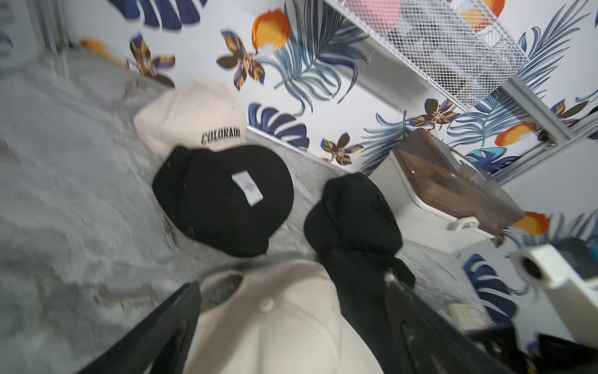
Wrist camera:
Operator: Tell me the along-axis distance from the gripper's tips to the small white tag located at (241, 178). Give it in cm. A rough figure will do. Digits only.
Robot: 22
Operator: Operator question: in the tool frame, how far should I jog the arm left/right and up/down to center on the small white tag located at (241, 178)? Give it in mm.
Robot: 81 left, then 59 down
